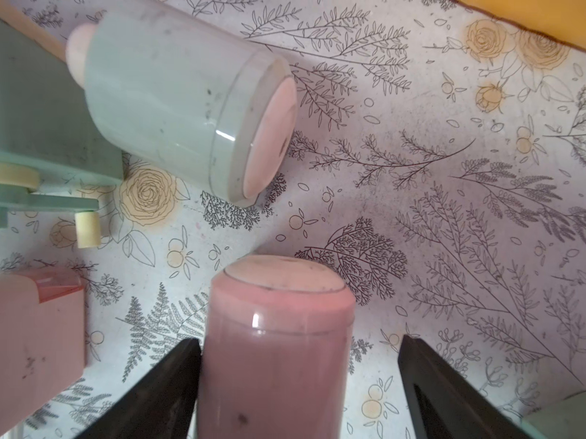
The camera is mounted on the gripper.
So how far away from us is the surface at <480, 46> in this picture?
16.8 centimeters
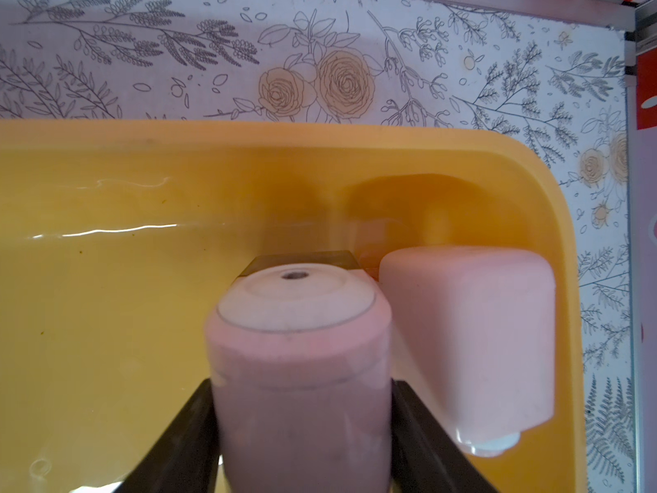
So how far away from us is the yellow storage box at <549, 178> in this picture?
12.8 centimeters
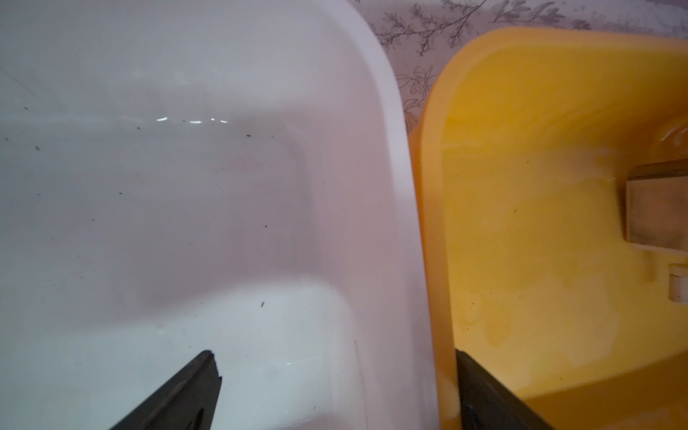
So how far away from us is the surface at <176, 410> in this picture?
7.1 centimeters
